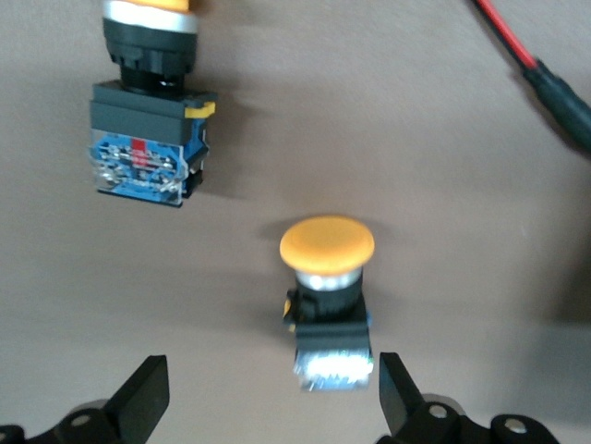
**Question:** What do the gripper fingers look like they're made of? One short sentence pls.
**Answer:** They look like black plastic or black-coated metal.

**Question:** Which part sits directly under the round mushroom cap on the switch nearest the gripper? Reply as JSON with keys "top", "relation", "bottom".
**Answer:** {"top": "mushroom cap", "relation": "on", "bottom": "silver collar"}

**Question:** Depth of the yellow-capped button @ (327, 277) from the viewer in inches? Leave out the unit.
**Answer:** 5.6

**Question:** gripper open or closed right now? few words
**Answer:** Open, fingers spread apart

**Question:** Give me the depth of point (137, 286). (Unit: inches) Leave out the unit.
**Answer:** 7.3

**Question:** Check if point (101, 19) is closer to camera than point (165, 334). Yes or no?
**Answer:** Yes

